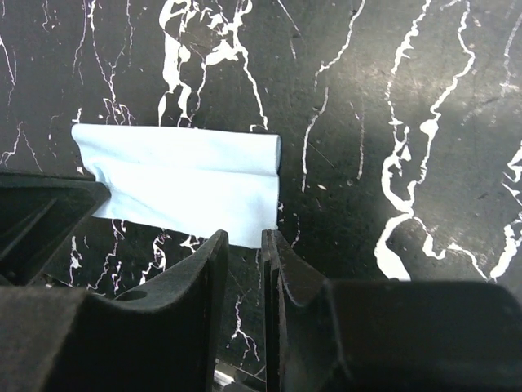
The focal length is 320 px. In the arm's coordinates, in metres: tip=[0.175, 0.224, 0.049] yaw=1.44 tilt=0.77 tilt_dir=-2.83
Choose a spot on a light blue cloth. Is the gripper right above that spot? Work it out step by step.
Light blue cloth: pixel (198, 183)
Spot straight below the gripper: (269, 217)
Error right in the picture ≈ -0.045 m
Error up in the picture ≈ 0.016 m
Picture right, in the arm's axes = (cos(yaw), sin(yaw)) = (cos(1.44), sin(1.44)) = (0.130, 0.991)
Picture up, in the arm's axes = (-sin(yaw), cos(yaw)) = (-0.991, 0.130)
Move = error right × picture right + error up × picture up = -0.045 × (0.130, 0.991) + 0.016 × (-0.991, 0.130) = (-0.022, -0.043) m
New position = tip + move = (0.175, 0.224) + (-0.022, -0.043) = (0.153, 0.181) m
Distance to move = √((-0.022)² + (-0.043)²) = 0.048 m
Lined up (within 0.02 m)? 0.048 ≥ 0.02, so no
